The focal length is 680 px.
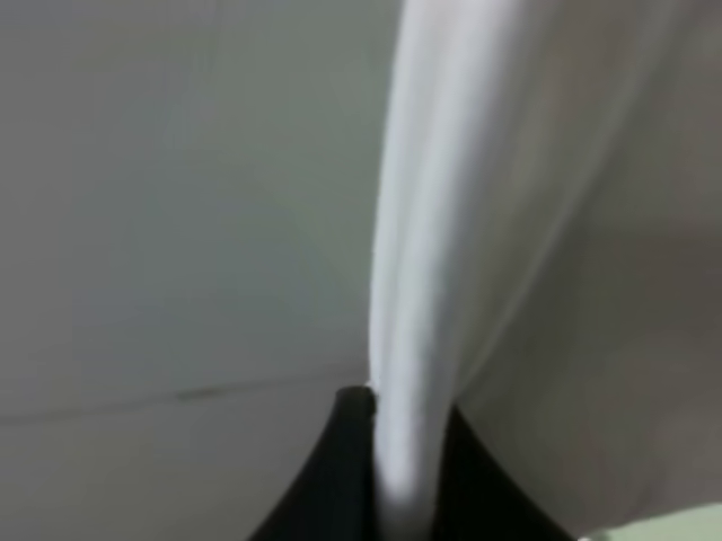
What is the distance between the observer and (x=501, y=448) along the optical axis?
0.161 metres

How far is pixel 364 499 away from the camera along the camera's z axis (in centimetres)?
9.0

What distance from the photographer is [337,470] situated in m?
0.094

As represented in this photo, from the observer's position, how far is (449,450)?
9.8cm

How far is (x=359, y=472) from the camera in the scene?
0.304ft

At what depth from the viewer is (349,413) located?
108 millimetres
